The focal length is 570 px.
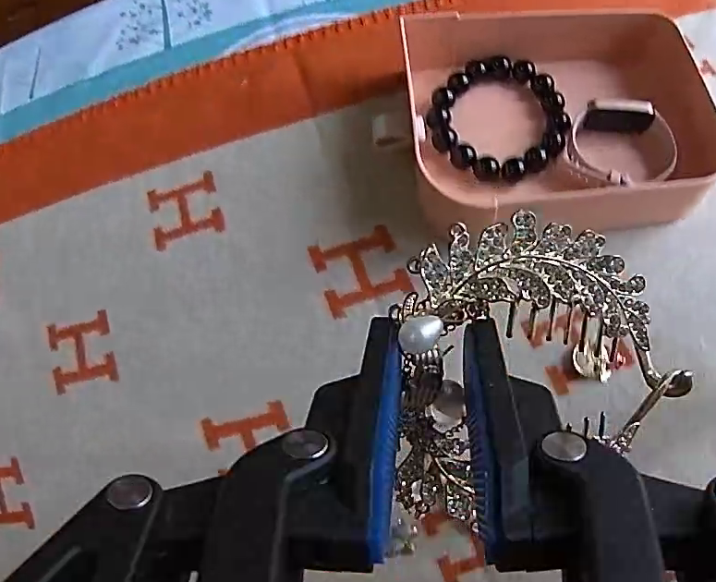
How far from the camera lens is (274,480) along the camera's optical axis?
0.254 feet

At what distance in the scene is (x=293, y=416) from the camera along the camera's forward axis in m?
0.286

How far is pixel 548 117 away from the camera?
0.316 m

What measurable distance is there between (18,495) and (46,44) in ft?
1.199

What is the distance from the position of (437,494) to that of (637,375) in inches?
7.40

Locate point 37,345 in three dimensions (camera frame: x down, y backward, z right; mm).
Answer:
(42, -316, -201)

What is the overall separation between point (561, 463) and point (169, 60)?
40.1 centimetres

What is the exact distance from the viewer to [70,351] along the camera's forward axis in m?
0.312

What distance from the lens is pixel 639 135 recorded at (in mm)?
309

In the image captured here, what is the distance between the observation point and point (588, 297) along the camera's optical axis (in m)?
0.119

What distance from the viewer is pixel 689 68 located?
280 mm

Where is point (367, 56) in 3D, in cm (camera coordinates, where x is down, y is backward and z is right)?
(-15.7, -35.9, 0.4)

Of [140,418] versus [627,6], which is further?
[627,6]

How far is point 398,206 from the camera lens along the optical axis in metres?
0.319

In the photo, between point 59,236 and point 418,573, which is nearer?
point 418,573

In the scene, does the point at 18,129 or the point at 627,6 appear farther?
the point at 18,129

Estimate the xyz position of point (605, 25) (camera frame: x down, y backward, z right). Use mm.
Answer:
(-164, -304, 155)

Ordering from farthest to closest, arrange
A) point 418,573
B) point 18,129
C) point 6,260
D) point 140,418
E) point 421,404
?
point 18,129 > point 6,260 > point 140,418 > point 418,573 > point 421,404

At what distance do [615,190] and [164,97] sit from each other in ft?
0.986

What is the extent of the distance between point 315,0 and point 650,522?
1.362 feet

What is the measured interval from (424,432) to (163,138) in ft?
0.992

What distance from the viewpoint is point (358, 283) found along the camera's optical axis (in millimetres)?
305

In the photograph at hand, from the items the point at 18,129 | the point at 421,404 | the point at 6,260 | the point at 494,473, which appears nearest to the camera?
the point at 494,473
